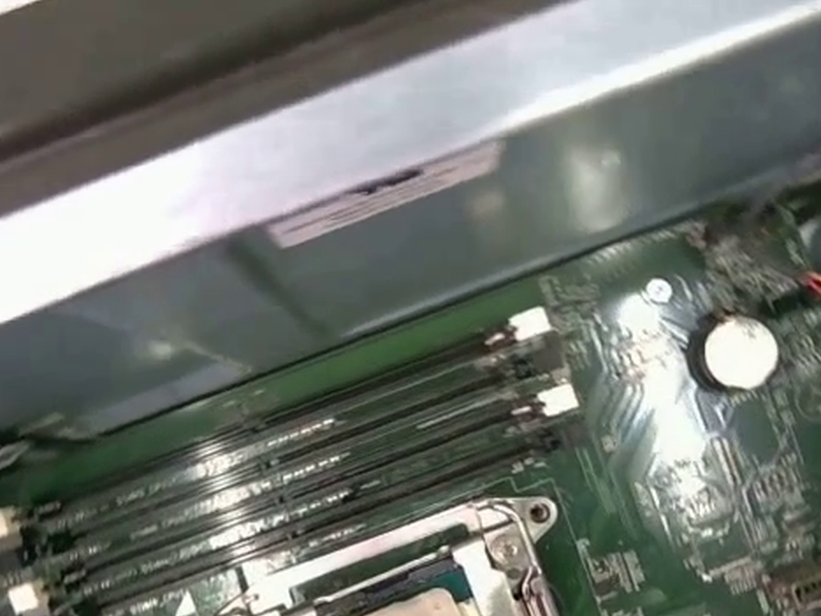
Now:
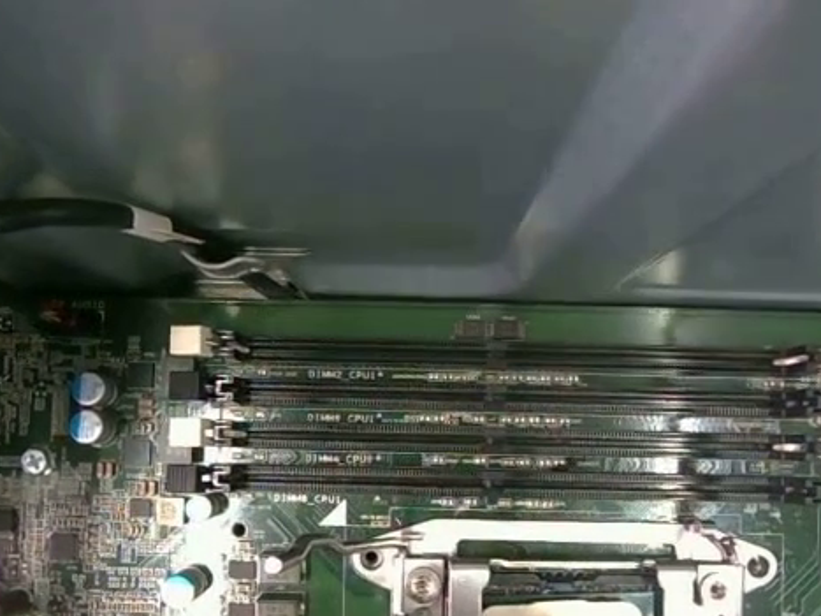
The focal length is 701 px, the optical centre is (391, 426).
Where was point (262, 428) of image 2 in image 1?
[98, 561]
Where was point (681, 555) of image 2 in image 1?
[472, 529]
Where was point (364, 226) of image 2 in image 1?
[73, 397]
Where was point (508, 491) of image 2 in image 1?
[313, 533]
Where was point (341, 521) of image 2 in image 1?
[191, 608]
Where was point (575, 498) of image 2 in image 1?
[370, 517]
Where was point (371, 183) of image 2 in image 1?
[30, 391]
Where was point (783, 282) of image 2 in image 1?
[450, 286]
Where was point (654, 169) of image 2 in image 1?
[196, 324]
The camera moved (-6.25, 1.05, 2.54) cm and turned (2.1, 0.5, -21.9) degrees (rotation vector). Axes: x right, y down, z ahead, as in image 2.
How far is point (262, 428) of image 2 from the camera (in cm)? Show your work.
Same point in image 1: (98, 561)
Lens distortion: small
Corrected for the turn = (98, 561) rotated by (-2.1, -0.5, 21.9) degrees = (55, 466)
Parallax in x = 55 - 262 = -207 px
Pixels from centre = 55 - 391 = -336 px
Depth = (focal length · move right - pixels from centre · move ahead) / parallax = (701 · (-6.25) - (-336) · 2.54) / (-207) = (-4381.25 - (-853.44)) / (-207) = -3527.81 / (-207) = 17.0 cm
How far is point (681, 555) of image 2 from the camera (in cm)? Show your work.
Same point in image 1: (472, 529)
Lens distortion: small
Corrected for the turn = (472, 529) rotated by (-2.1, -0.5, 21.9) degrees = (417, 577)
Parallax in x = 417 - 681 = -264 px
Pixels from centre = 417 - 391 = 26 px
Depth = (focal length · move right - pixels from centre · move ahead) / parallax = (701 · (-6.25) - 26 · 2.54) / (-264) = (-4381.25 - 66.04) / (-264) = -4447.29 / (-264) = 16.8 cm
